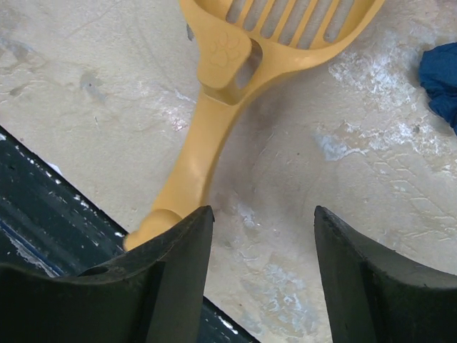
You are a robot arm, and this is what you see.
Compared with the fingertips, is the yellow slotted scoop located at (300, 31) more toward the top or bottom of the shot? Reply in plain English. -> The yellow slotted scoop located at (300, 31) is closer to the top edge than the fingertips.
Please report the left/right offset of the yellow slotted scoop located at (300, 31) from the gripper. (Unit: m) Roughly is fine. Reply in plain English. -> Roughly 0.02 meters to the right for the yellow slotted scoop located at (300, 31).
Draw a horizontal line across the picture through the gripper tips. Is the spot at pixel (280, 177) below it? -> No.
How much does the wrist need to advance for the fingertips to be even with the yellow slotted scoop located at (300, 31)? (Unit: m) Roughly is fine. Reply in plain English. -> 0.10 meters ahead.
